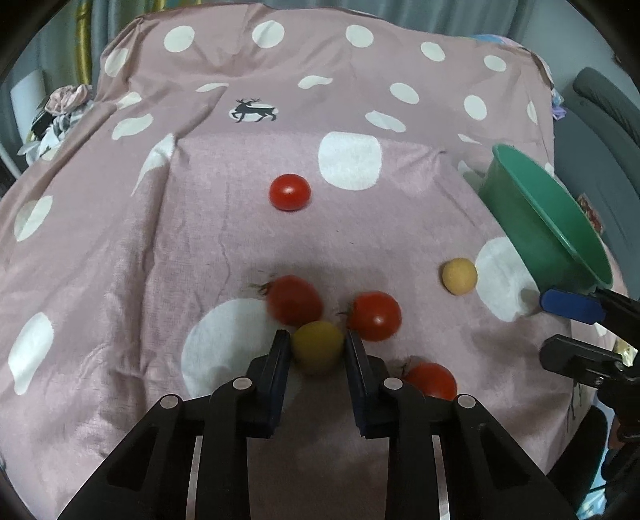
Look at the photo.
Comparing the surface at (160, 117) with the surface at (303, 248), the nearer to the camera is the surface at (303, 248).
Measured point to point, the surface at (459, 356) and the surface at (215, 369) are 14.6 centimetres apart.
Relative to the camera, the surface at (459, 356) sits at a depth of 13.4 centimetres.
